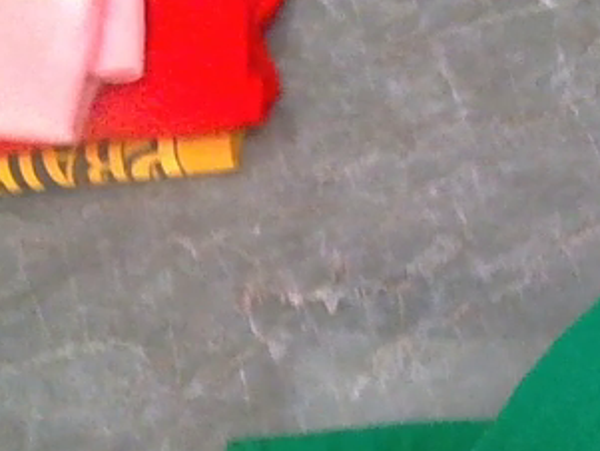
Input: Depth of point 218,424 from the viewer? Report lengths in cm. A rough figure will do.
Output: 27cm.
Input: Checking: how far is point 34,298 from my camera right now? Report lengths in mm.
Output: 317mm.
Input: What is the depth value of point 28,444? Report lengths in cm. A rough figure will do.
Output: 30cm.
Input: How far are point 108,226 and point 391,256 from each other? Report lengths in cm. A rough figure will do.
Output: 11cm.
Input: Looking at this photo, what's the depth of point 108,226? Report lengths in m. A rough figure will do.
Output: 0.32m.
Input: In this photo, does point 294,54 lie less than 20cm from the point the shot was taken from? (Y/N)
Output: N.
